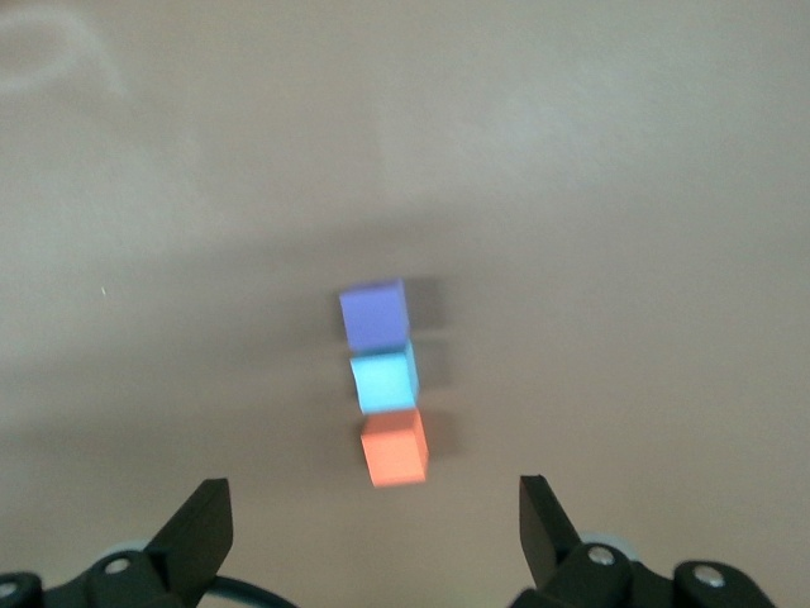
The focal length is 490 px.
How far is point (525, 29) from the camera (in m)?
0.487
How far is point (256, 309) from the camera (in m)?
0.598
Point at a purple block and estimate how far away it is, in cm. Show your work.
Location: (375, 309)
Edges: (371, 283), (379, 349)
Apparent size = sqrt((379 - 371)^2 + (349 - 283)^2) = 66 px
Real size ≈ 7.0 cm
Distance = focal length * real size / apparent size = 490 * 7.0 / 66 = 52.0 cm
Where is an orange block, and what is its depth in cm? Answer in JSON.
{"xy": [395, 446], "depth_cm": 55.4}
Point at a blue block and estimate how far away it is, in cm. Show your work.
Location: (386, 379)
Edges: (381, 352), (393, 409)
Apparent size = sqrt((393 - 381)^2 + (409 - 352)^2) = 58 px
Real size ≈ 6.7 cm
Distance = focal length * real size / apparent size = 490 * 6.7 / 58 = 56.6 cm
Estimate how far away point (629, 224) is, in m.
0.523
